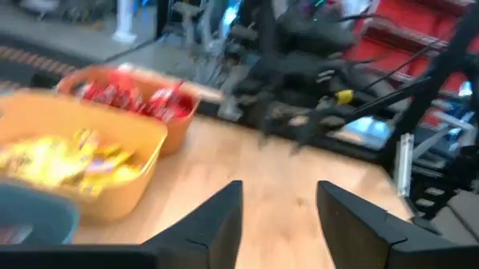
(1) Quick one: fingertip distance to the yellow bin at (36, 115), in millimeters?
Solution: 412 millimetres
